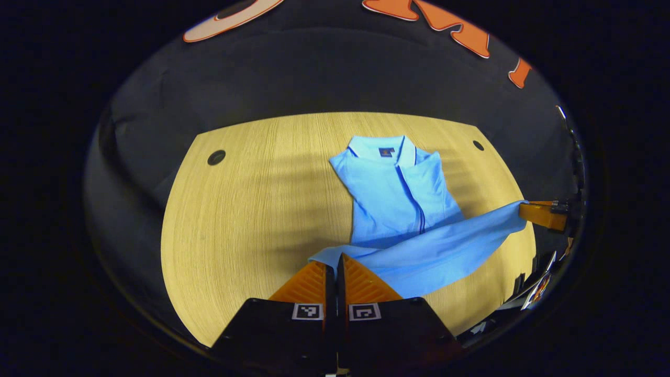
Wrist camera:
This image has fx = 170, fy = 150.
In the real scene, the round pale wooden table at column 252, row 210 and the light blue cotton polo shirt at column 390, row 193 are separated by 273 millimetres, point to point.
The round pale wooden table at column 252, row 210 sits 296 millimetres from the camera.
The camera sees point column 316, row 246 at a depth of 265 millimetres.
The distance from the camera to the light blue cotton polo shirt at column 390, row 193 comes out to 315 millimetres.
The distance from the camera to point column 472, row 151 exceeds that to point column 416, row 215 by 142 millimetres.
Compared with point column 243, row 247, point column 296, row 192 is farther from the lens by 69 millimetres.
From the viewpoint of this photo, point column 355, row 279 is 102 millimetres away.
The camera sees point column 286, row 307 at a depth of 63 millimetres.
